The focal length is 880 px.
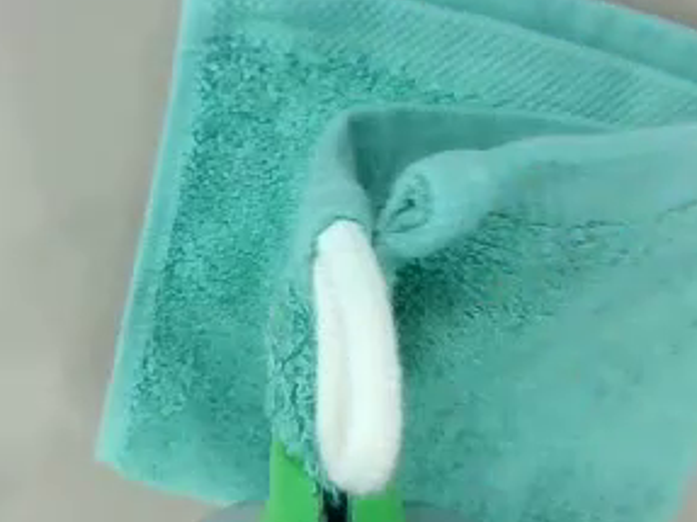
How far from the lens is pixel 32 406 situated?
0.28m

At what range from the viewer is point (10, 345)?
10.93 inches

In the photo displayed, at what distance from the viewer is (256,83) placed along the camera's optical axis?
21.0 centimetres

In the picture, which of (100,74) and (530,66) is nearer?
(530,66)

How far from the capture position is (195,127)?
0.21 m

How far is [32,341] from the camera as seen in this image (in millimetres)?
276

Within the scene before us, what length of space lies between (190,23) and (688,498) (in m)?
0.22

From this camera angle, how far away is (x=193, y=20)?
209mm

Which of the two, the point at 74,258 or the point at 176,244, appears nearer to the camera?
the point at 176,244

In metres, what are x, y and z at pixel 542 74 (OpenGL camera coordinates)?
(0.050, 0.047, -0.217)

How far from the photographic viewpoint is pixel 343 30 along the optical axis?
211mm

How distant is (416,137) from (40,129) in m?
0.12

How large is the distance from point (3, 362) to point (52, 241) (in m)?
0.05

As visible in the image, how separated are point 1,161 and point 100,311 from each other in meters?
0.06

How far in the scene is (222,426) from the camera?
0.25 meters

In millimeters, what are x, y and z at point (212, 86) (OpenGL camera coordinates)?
(-33, 42, -210)
